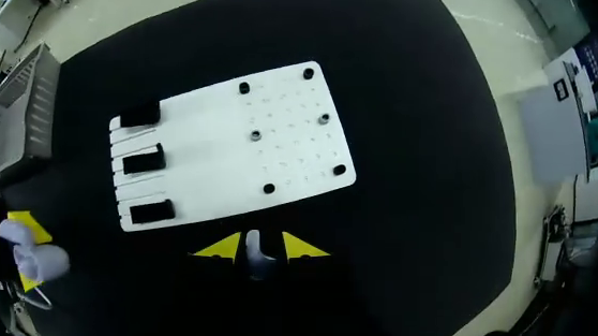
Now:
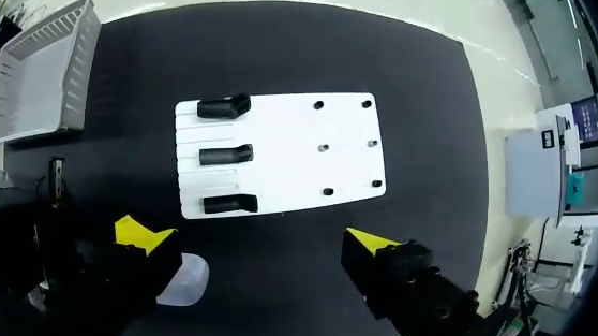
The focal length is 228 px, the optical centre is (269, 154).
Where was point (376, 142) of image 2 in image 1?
[329, 116]
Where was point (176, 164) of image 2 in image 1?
[112, 178]
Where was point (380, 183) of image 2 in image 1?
[345, 167]
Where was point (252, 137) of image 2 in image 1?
[174, 140]
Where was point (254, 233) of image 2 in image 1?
[190, 245]
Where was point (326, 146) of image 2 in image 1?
[258, 133]
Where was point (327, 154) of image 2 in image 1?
[262, 142]
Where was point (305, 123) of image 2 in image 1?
[230, 112]
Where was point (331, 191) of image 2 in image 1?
[273, 187]
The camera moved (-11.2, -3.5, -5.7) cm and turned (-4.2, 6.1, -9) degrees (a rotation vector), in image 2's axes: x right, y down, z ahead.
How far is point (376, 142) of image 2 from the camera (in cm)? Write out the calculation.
Match in image 1: (329, 116)
Lens distortion: too large to triangulate
Depth by eye: about 31.6 cm
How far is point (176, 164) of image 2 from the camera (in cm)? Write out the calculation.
Match in image 1: (112, 178)
Lens distortion: too large to triangulate
Depth by eye: about 28.9 cm
